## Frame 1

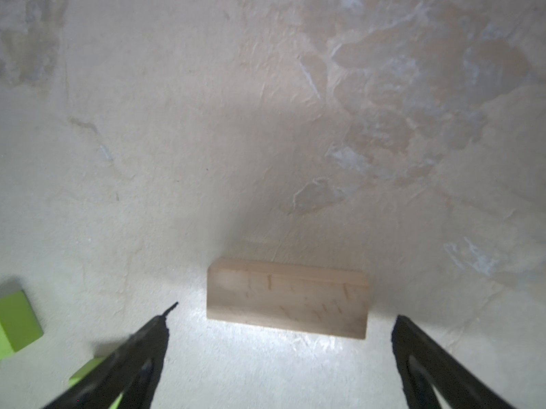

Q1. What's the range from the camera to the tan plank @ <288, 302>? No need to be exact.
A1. About 107 millimetres

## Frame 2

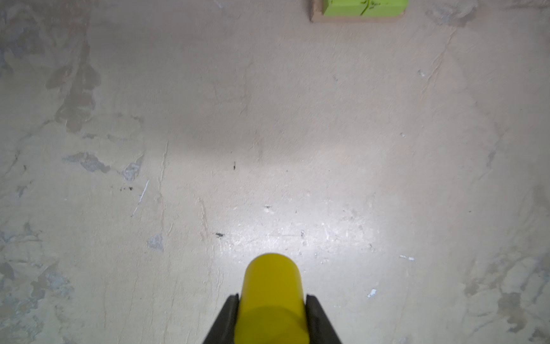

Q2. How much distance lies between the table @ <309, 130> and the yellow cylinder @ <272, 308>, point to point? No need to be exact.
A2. About 149 millimetres

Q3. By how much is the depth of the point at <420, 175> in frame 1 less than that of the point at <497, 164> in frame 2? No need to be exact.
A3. 104 millimetres

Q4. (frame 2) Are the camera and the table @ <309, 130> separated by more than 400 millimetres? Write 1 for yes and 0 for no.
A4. 0

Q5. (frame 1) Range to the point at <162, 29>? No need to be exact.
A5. About 118 millimetres

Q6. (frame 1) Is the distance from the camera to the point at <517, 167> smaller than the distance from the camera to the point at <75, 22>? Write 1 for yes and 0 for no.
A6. 1

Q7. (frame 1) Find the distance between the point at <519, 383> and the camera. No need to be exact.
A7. About 108 millimetres

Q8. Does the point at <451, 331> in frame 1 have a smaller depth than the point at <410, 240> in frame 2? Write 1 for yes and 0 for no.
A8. 1

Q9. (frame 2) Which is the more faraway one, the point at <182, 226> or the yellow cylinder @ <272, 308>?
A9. The point at <182, 226>

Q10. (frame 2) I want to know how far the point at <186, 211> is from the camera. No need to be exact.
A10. About 208 millimetres

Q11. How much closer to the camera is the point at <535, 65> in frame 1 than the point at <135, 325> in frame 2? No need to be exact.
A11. 132 millimetres

